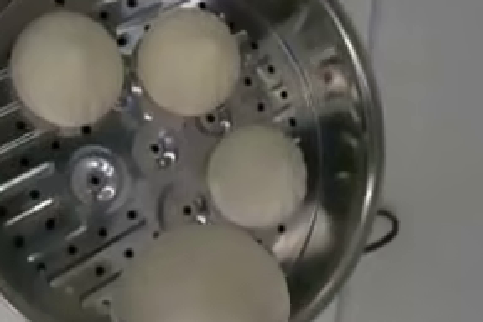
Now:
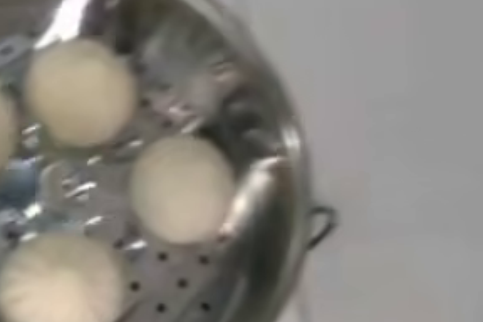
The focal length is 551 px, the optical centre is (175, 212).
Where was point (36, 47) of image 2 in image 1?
[160, 6]
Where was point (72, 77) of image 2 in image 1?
[186, 52]
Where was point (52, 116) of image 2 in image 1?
[158, 82]
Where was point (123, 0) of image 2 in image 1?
out of view
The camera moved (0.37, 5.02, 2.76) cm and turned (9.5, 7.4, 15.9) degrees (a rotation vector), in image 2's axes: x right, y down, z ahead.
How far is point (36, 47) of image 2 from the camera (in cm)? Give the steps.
Match in image 1: (160, 6)
Lens distortion: small
With the camera's turn undone = (160, 6) rotated by (-9.5, -7.4, -15.9) degrees = (49, 122)
Parallax in y = 122 − 47 = 75 px
Pixels from centre = 122 − 212 = -90 px
Depth = (focal length × move down − pixels from centre × move ahead) / parallax = (551 × 5.02 − (-90) × 2.76) / 75 = (2766.02 − (-248.4)) / 75 = 3014.42 / 75 = 40.2 cm
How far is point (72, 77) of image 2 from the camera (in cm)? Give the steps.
Match in image 1: (186, 52)
Lens distortion: small
With the camera's turn undone = (186, 52) rotated by (-9.5, -7.4, -15.9) degrees = (85, 158)
Parallax in y = 158 − 77 = 81 px
Pixels from centre = 158 − 212 = -54 px
Depth = (focal length × move down − pixels from centre × move ahead) / parallax = (551 × 5.02 − (-54) × 2.76) / 81 = (2766.02 − (-149.04)) / 81 = 2915.06 / 81 = 36.0 cm
